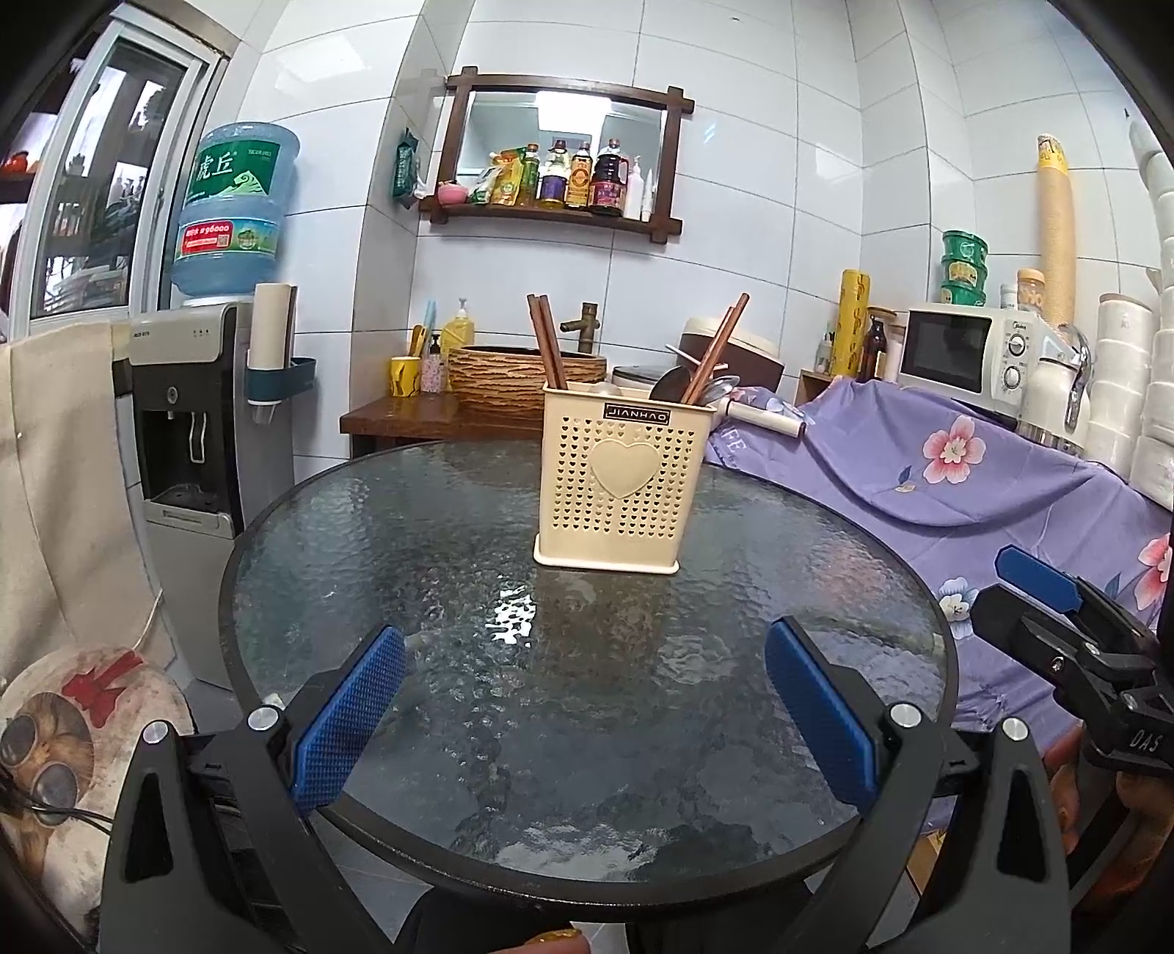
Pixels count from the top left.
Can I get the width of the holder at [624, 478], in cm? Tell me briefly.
The holder at [624, 478] is approximately 13.2 centimetres in width.
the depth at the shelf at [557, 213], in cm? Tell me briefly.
The shelf at [557, 213] lies at roughly 109.1 centimetres from the camera.
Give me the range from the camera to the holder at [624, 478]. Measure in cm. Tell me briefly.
Looking through the camera, the holder at [624, 478] is about 37.5 centimetres away.
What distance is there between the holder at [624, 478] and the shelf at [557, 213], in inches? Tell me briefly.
The distance of the holder at [624, 478] from the shelf at [557, 213] is about 41.8 inches.
